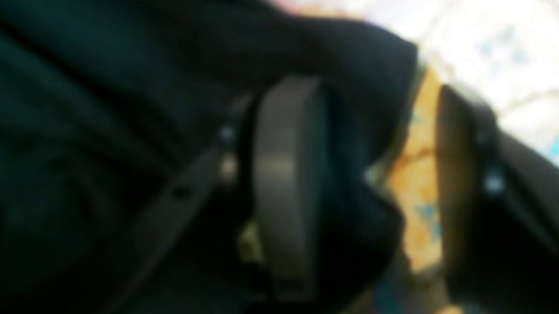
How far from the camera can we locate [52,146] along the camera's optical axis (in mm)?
133

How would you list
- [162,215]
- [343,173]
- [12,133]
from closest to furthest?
1. [162,215]
2. [343,173]
3. [12,133]

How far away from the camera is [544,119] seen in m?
0.112

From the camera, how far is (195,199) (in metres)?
0.085

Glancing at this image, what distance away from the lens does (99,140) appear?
0.130 metres

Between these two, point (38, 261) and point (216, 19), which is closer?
point (216, 19)

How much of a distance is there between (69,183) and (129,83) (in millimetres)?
29

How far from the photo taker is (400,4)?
0.383 ft

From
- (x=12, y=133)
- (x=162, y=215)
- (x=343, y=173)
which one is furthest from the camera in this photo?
(x=12, y=133)

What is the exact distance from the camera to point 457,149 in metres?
0.093

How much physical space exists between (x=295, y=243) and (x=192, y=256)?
0.062 ft

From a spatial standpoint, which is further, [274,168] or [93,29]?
[93,29]

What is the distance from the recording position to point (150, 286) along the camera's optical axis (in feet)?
0.230

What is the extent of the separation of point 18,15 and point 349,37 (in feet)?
0.246

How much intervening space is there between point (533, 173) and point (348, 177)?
4.1 centimetres

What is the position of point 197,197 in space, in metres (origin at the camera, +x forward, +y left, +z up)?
(0.085, 0.012, -0.006)

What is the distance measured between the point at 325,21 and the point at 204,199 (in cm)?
5.5

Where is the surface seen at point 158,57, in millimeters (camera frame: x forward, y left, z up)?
(124, 27, 23)

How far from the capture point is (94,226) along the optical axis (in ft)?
0.433

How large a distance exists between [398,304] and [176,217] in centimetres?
6.9

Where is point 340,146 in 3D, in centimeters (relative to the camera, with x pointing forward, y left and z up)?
(11.0, -1.3, 0.2)

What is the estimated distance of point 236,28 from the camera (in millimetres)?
116

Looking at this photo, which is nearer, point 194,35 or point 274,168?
point 274,168
